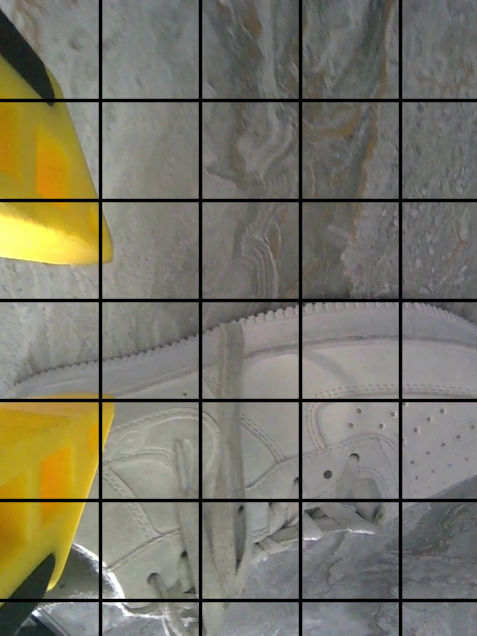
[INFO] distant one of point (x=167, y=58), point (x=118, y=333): Point (x=118, y=333)
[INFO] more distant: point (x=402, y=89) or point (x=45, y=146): Point (x=402, y=89)
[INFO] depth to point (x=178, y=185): 165 millimetres
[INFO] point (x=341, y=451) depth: 158 millimetres
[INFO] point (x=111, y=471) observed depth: 151 millimetres
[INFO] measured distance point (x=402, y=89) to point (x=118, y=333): 167 millimetres
